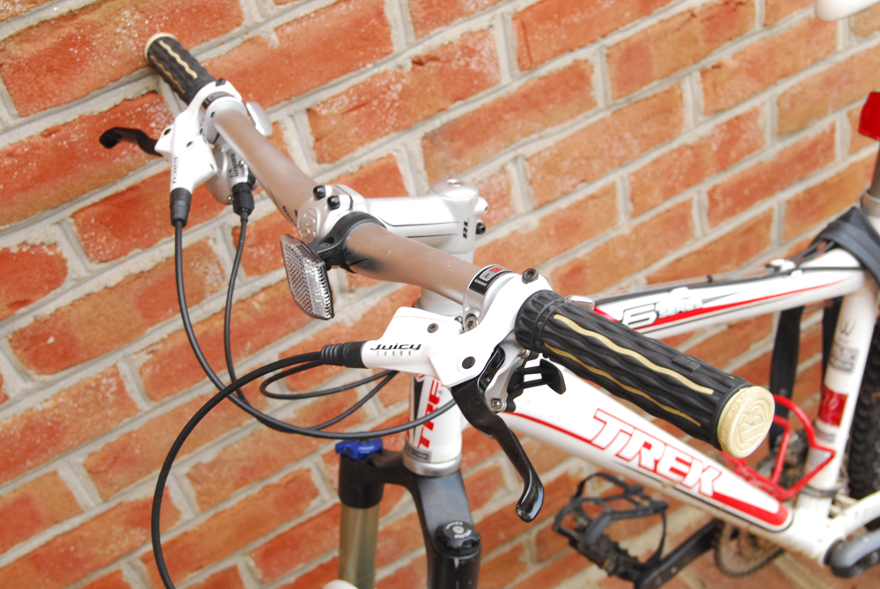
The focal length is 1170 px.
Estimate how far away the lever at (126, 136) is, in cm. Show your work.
Opposite edges: (101, 135), (155, 144)
True span ≈ 4.3 cm
Span in the image = sqrt((155 - 101)^2 + (144 - 135)^2) = 55 px
Depth = focal length * true span / span in the image = 1170 * 4.3 / 55 = 91.5 cm
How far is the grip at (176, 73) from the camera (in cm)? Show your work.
Opposite edges: (149, 39), (199, 89)
True span ≈ 5.7 cm
Span in the image = sqrt((199 - 149)^2 + (89 - 39)^2) = 71 px
Depth = focal length * true span / span in the image = 1170 * 5.7 / 71 = 93.9 cm
